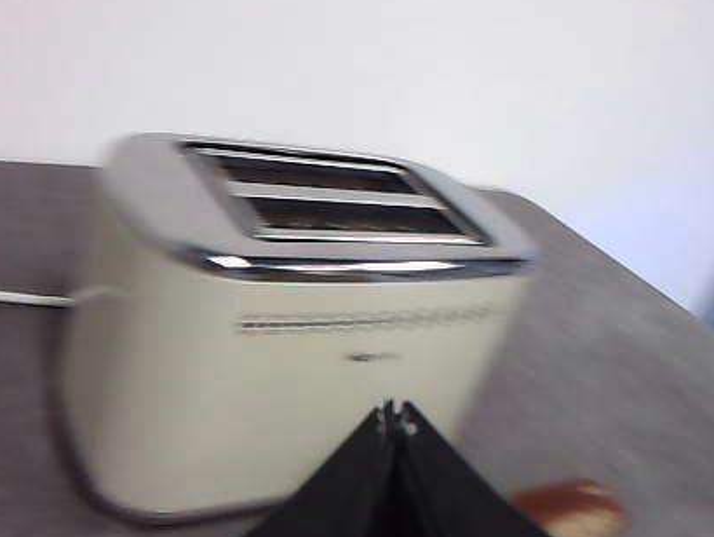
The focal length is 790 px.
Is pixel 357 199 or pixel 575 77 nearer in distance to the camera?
pixel 357 199

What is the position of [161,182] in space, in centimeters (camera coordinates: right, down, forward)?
(-9.9, -4.4, 40.5)

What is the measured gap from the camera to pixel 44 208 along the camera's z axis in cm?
71.8

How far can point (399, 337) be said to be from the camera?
42.5cm

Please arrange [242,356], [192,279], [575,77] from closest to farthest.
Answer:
[192,279] → [242,356] → [575,77]

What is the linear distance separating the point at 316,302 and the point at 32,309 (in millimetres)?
292

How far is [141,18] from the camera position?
78.2 centimetres

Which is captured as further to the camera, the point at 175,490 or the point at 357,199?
the point at 357,199

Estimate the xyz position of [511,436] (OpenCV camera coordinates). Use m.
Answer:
(0.122, 0.133, 0.619)

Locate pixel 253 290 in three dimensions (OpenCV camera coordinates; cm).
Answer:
(-4.7, 1.0, 36.3)

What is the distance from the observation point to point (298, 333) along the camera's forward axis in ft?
1.272

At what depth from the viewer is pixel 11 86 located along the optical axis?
2.472 ft

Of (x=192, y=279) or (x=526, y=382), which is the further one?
(x=526, y=382)

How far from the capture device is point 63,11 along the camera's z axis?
2.437ft

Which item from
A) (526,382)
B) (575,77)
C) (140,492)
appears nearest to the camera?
(140,492)

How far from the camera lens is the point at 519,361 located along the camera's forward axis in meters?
0.730

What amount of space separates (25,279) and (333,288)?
1.089ft

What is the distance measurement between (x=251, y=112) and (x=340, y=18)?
146 millimetres

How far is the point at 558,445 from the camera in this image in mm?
628

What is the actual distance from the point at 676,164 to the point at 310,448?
1.142 meters

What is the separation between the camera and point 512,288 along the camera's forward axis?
0.458 meters

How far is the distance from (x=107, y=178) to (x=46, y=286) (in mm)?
242

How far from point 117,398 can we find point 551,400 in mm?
408
